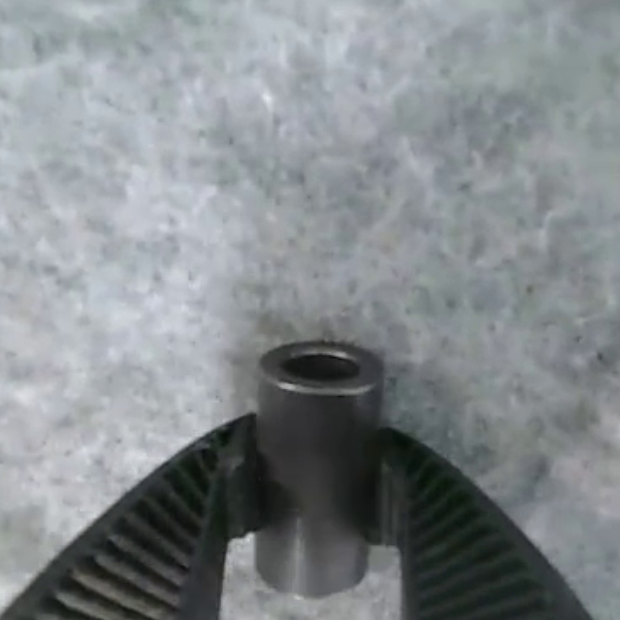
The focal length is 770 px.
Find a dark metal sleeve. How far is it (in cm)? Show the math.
Pixel: (321, 389)
Opposite edges: (308, 597), (323, 344)
Size in pixels = sqrt((323 - 308)**2 + (597 - 344)**2) = 253 px
True size ~ 3.8 cm
Depth = focal length * true size / size in pixels = 770 * 3.8 / 253 = 11.6 cm
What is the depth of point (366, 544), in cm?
11.8
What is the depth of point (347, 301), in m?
0.116
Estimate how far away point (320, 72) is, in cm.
10.5
